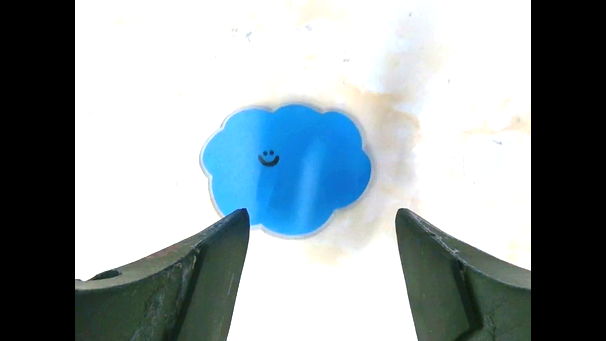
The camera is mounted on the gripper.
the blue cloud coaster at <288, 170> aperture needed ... 8.6 centimetres
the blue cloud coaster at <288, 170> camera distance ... 16.0 centimetres
